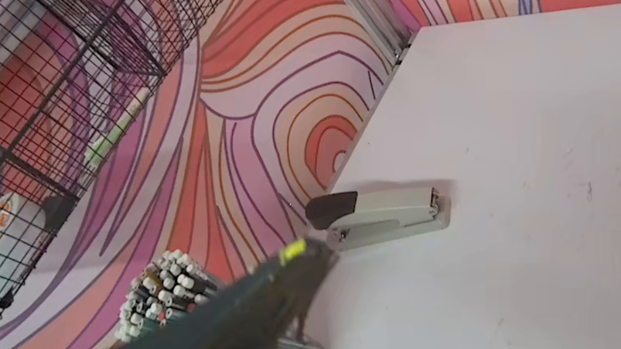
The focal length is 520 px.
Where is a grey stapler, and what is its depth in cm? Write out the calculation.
Pixel: (370, 217)
Endpoints: (310, 225), (447, 203)
Apparent span = √((447 − 310)² + (225 − 203)²) = 139 px
Real span ≈ 15.0 cm
Depth = focal length × real span / apparent span = 520 × 15.0 / 139 = 56.1 cm
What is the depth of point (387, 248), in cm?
54.4
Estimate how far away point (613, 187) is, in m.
0.424
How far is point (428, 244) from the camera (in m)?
0.510
